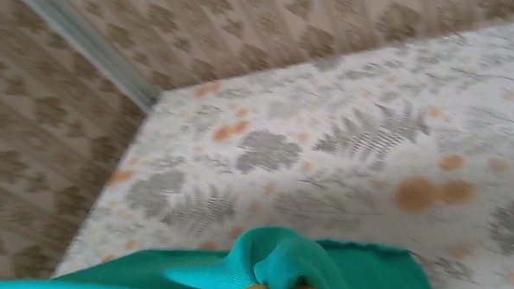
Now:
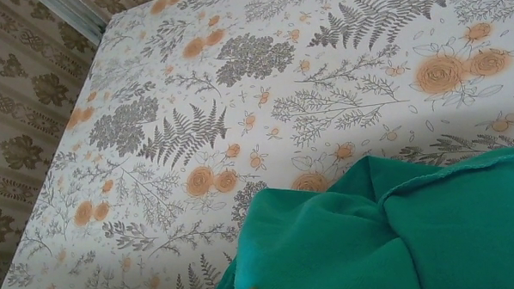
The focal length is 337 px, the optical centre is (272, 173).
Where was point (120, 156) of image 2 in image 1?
[147, 219]
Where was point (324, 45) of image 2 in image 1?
[326, 151]
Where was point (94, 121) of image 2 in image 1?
[132, 183]
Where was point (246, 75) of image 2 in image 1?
[259, 166]
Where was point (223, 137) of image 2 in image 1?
[230, 218]
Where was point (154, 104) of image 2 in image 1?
[181, 178]
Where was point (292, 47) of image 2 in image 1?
[300, 149]
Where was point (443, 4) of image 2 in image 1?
[428, 133]
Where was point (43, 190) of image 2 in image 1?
[78, 237]
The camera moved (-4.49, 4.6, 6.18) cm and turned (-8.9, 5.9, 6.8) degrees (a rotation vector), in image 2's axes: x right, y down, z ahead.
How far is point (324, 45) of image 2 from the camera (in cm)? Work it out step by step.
Match in image 1: (326, 151)
Lens distortion: small
Corrected for the turn = (326, 151) rotated by (8.9, -5.9, -6.8) degrees = (286, 94)
Disparity in y = 94 - 45 = 49 px
Pixels from centre = 94 - 173 = -79 px
Depth = (focal length × move down - pixels from centre × move ahead) / disparity = (337 × 4.6 - (-79) × 6.18) / 49 = (1550.2 - (-488.22)) / 49 = 2038.42 / 49 = 41.6 cm
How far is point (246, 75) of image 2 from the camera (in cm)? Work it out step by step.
Match in image 1: (259, 166)
Lens distortion: small
Corrected for the turn = (259, 166) rotated by (8.9, -5.9, -6.8) degrees = (220, 117)
Disparity in y = 117 - 75 = 42 px
Pixels from centre = 117 - 173 = -56 px
Depth = (focal length × move down - pixels from centre × move ahead) / disparity = (337 × 4.6 - (-56) × 6.18) / 42 = (1550.2 - (-346.08)) / 42 = 1896.28 / 42 = 45.1 cm
